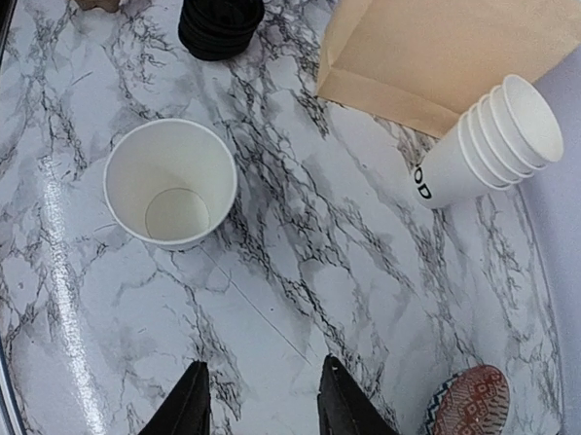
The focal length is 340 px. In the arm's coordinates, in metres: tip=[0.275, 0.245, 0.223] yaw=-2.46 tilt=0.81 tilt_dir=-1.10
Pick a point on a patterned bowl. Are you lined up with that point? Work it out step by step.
Patterned bowl: pixel (469, 406)
Going straight down, the gripper lands at: (214, 338)
Error right in the image ≈ 0.255 m
Error up in the image ≈ -0.096 m
Image right, in the arm's axes = (cos(yaw), sin(yaw)) = (cos(-2.46), sin(-2.46)) = (-0.777, -0.630)
Image up, in the arm's axes = (-sin(yaw), cos(yaw)) = (0.630, -0.777)
Move = error right × image right + error up × image up = 0.255 × (-0.777, -0.630) + (-0.096) × (0.630, -0.777) = (-0.259, -0.086) m
Goal = tip + move = (0.275, 0.245) + (-0.259, -0.086) = (0.016, 0.159) m
Length of the move = √((-0.259)² + (-0.086)²) = 0.273 m
Lined up (within 0.02 m)? 0.273 ≥ 0.02, so no
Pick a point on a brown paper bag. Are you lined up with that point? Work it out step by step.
Brown paper bag: pixel (416, 46)
Going straight down, the gripper lands at: (214, 338)
Error right in the image ≈ 0.170 m
Error up in the image ≈ 0.254 m
Image right, in the arm's axes = (cos(yaw), sin(yaw)) = (cos(-2.46), sin(-2.46)) = (-0.777, -0.630)
Image up, in the arm's axes = (-sin(yaw), cos(yaw)) = (0.630, -0.777)
Move = error right × image right + error up × image up = 0.170 × (-0.777, -0.630) + 0.254 × (0.630, -0.777) = (0.028, -0.304) m
Goal = tip + move = (0.275, 0.245) + (0.028, -0.304) = (0.303, -0.059) m
Length of the move = √(0.028² + (-0.304)²) = 0.305 m
Lined up (within 0.02 m)? 0.305 ≥ 0.02, so no
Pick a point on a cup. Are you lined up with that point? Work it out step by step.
Cup: pixel (170, 170)
Going straight down, the gripper lands at: (214, 338)
Error right in the image ≈ -0.044 m
Error up in the image ≈ 0.141 m
Image right, in the arm's axes = (cos(yaw), sin(yaw)) = (cos(-2.46), sin(-2.46)) = (-0.777, -0.630)
Image up, in the arm's axes = (-sin(yaw), cos(yaw)) = (0.630, -0.777)
Move = error right × image right + error up × image up = -0.044 × (-0.777, -0.630) + 0.141 × (0.630, -0.777) = (0.123, -0.082) m
Goal = tip + move = (0.275, 0.245) + (0.123, -0.082) = (0.398, 0.163) m
Length of the move = √(0.123² + (-0.082)²) = 0.148 m
Lined up (within 0.02 m)? 0.148 ≥ 0.02, so no
